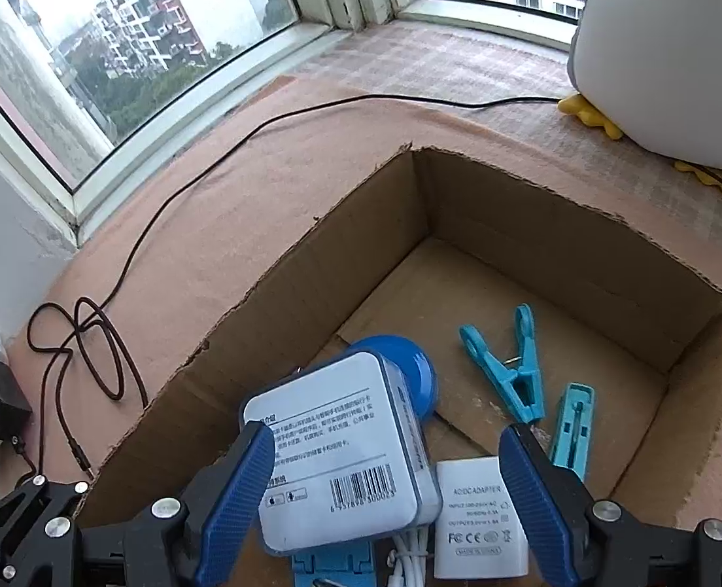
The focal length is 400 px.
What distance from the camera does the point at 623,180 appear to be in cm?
22.3

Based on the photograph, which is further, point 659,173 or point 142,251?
point 142,251

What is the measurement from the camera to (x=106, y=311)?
0.925 feet

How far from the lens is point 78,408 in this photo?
23.9cm

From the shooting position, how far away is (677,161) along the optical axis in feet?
0.711

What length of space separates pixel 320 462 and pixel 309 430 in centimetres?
1.3

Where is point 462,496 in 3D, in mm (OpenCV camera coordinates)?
(36, 74, 131)

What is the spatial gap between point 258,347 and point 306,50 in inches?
16.22

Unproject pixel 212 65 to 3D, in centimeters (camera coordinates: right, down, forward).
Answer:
(-18.1, -27.6, 40.8)

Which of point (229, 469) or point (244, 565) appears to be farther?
point (244, 565)

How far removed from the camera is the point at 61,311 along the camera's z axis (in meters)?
0.301

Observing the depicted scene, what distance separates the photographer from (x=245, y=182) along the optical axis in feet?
1.022

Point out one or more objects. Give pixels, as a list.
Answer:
- bay window [135, 38]

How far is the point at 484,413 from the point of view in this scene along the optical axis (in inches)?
6.54

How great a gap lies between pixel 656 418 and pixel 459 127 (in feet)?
0.778

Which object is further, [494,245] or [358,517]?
[494,245]

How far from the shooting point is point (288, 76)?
402mm

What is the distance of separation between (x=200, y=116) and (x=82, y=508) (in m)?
0.398
